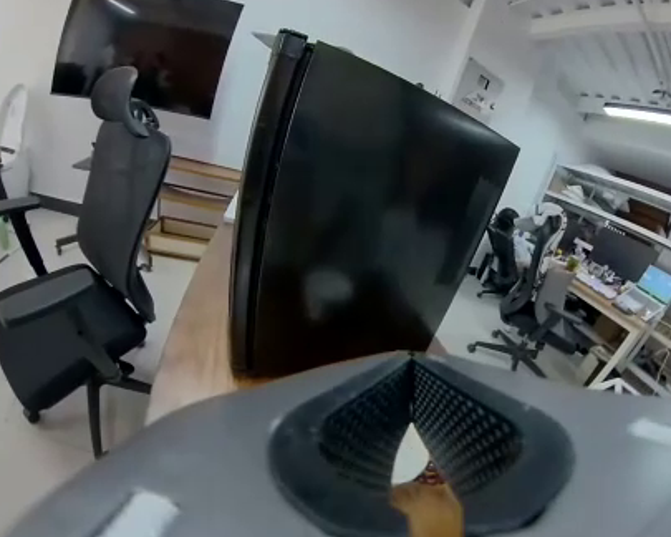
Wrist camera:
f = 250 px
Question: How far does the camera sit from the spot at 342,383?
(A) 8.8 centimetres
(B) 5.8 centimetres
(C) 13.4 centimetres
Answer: A

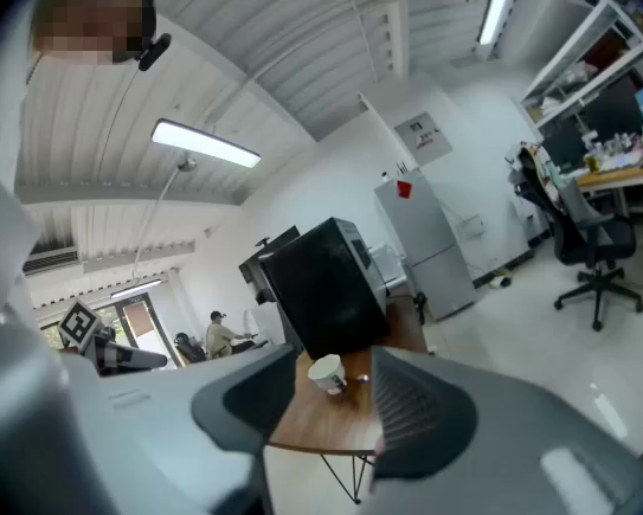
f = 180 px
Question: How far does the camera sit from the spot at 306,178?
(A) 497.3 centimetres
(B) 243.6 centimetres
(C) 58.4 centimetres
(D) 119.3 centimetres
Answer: B

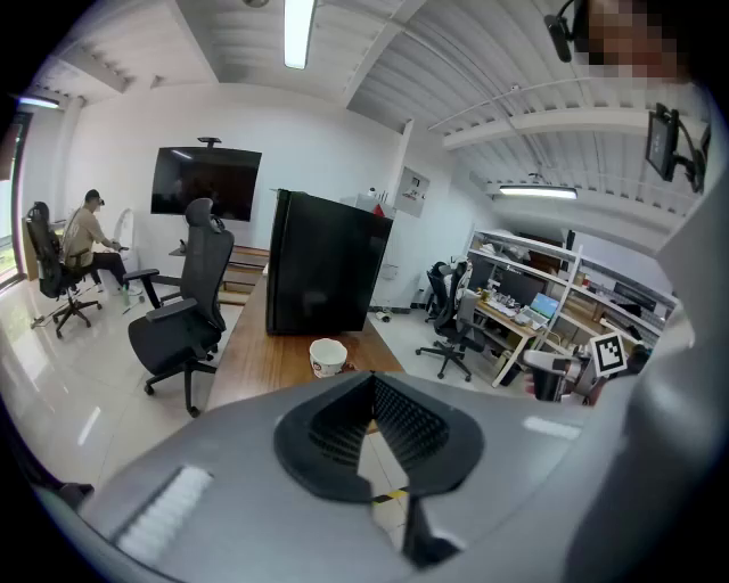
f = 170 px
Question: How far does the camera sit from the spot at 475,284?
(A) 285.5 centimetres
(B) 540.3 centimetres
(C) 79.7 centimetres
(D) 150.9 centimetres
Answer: A

